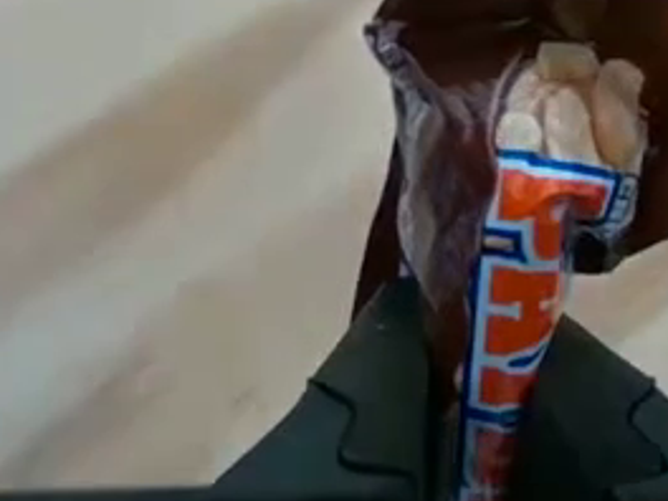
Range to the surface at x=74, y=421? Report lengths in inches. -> 8.4 inches
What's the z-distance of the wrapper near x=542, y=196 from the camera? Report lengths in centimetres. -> 7.4 centimetres
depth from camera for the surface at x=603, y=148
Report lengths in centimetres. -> 7.7 centimetres
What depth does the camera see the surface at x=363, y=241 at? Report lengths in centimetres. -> 21.0 centimetres
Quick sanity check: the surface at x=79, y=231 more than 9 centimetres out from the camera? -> Yes
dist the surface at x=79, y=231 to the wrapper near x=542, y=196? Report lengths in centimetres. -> 15.2 centimetres
